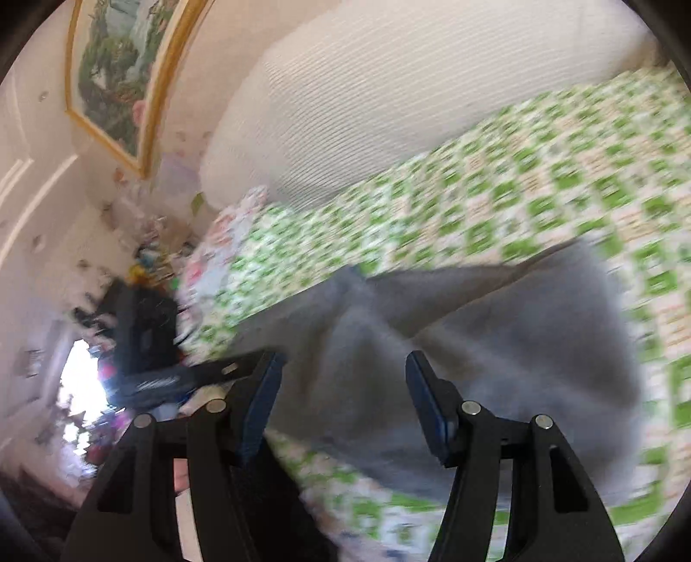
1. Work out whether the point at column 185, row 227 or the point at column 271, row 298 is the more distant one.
the point at column 185, row 227
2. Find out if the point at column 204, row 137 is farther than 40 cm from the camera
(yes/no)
yes
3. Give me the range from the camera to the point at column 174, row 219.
152.9 cm
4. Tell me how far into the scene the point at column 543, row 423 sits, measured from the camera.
5.7 cm
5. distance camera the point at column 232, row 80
65.1 cm
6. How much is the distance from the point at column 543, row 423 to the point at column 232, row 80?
104.5 cm
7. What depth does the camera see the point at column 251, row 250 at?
64.6 cm
